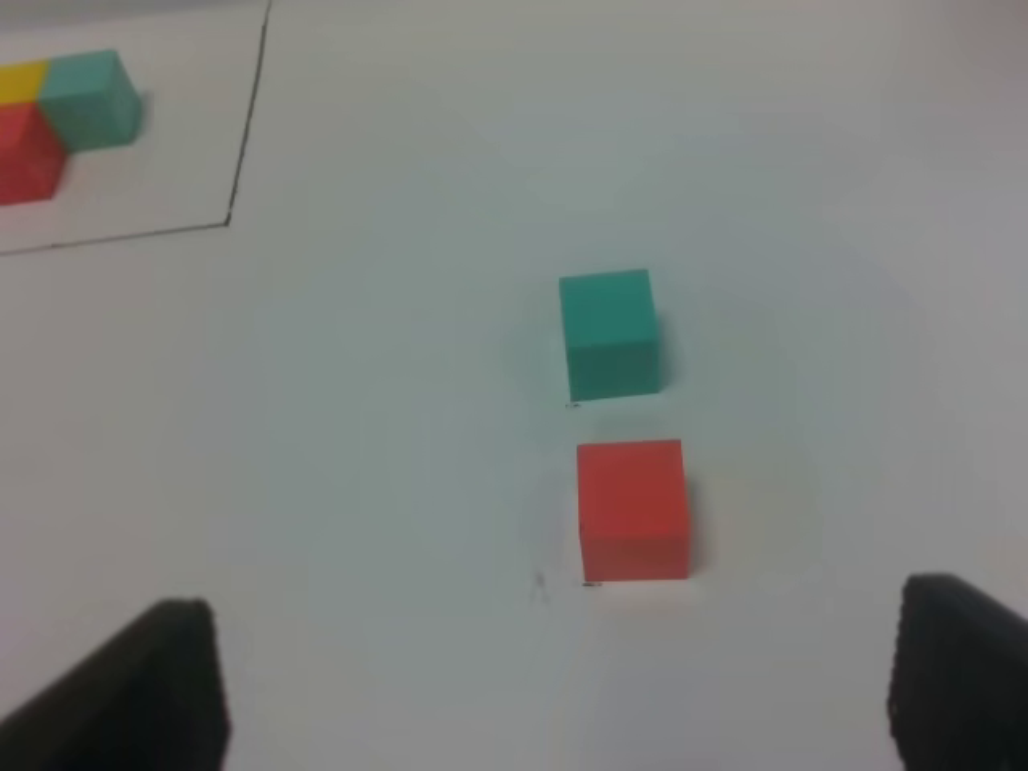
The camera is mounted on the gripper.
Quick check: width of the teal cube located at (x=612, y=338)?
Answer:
3.7 centimetres.
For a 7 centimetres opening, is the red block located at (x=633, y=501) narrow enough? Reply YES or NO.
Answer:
YES.
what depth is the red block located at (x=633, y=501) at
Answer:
34.4 centimetres.
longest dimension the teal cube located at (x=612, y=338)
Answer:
5.3 centimetres.
